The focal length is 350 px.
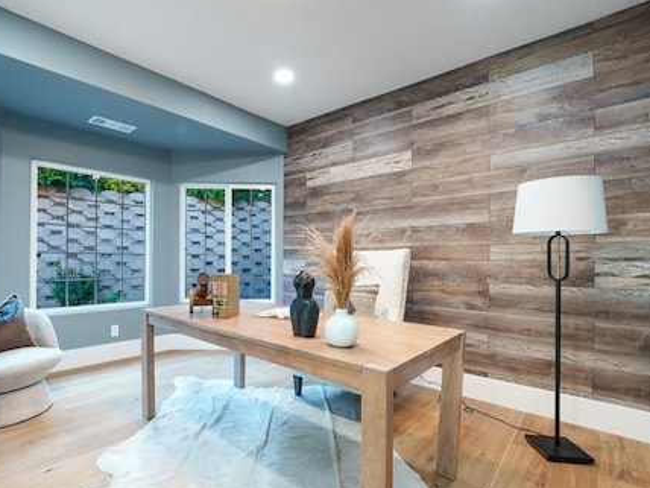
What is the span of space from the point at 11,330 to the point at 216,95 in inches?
103

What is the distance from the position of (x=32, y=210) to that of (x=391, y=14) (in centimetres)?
342

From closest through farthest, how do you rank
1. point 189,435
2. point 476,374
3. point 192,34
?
point 189,435, point 192,34, point 476,374

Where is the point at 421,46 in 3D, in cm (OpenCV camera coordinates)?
(66, -144, 282)

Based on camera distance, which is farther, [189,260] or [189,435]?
[189,260]

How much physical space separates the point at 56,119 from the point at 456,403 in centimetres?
385

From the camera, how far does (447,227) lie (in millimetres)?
3124

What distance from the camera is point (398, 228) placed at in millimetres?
3395

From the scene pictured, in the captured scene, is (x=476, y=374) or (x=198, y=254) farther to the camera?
(x=198, y=254)

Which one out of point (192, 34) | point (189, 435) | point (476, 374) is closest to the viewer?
point (189, 435)

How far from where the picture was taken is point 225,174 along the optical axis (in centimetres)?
422

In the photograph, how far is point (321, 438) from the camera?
81.8 inches

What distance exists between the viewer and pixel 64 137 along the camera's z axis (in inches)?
125

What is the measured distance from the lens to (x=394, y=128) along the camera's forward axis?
11.5 ft

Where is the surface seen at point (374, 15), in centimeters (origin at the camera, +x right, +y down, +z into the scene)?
(28, -145, 243)

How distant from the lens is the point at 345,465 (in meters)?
1.83

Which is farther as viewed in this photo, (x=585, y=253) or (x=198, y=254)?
(x=198, y=254)

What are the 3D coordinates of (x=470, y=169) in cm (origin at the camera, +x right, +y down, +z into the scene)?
(110, -57, 306)

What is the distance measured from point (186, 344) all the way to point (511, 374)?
323 centimetres

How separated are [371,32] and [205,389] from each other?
2.92 metres

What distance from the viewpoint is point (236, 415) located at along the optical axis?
2.27 meters

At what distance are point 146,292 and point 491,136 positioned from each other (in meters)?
3.73

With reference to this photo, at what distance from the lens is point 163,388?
8.74 ft
